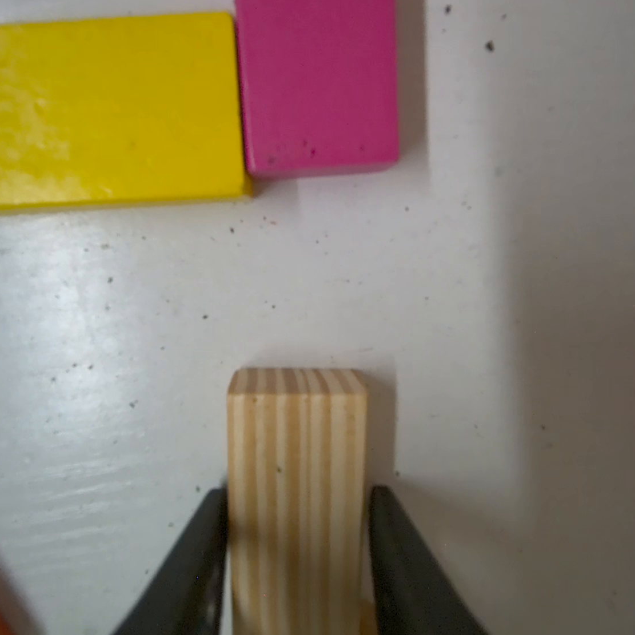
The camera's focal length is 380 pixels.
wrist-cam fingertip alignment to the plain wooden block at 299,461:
right 0.0 cm, then up 2.3 cm
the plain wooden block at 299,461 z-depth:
8.0 cm
